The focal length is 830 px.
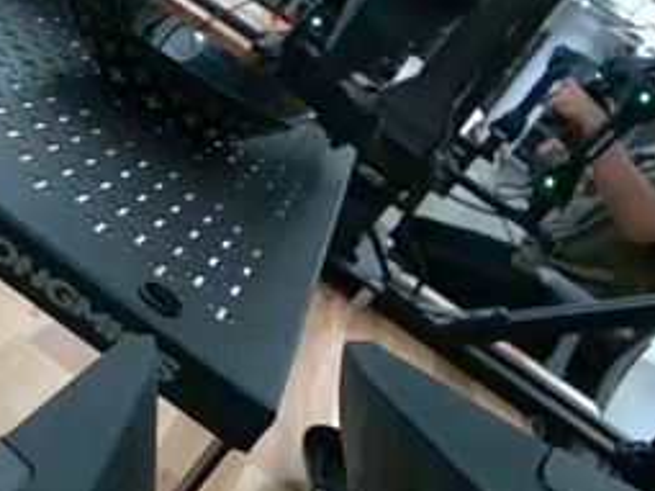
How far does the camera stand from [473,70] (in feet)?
2.362

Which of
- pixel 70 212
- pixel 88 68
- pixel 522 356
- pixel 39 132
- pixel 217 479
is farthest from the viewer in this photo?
pixel 522 356

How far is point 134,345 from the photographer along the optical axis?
10.0 cm

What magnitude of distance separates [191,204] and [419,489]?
14.5cm

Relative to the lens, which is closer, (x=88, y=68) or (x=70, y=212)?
(x=70, y=212)

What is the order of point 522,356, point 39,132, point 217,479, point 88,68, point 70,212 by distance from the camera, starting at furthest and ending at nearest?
point 522,356, point 217,479, point 88,68, point 39,132, point 70,212

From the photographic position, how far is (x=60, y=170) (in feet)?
0.596

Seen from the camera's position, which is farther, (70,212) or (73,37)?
(73,37)

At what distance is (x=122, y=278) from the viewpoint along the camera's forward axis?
158 millimetres

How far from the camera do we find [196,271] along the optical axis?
18.1 centimetres

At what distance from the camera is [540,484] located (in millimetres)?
72

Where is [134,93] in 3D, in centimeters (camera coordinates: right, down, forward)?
(-6.4, -5.0, 26.8)

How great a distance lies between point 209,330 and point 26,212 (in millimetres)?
43

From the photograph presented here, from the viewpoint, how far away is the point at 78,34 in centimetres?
29.2

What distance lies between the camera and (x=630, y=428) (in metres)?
0.940

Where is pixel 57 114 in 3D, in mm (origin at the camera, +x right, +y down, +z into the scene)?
(-71, -35, 211)

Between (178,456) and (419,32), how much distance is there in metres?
0.235

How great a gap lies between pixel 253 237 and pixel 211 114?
7.4 cm

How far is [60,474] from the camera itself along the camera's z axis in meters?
0.065

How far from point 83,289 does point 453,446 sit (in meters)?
0.093

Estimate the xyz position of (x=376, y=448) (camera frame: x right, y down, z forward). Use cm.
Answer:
(0.5, 2.2, 9.3)

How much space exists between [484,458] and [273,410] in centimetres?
8.4

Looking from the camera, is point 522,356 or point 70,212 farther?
point 522,356
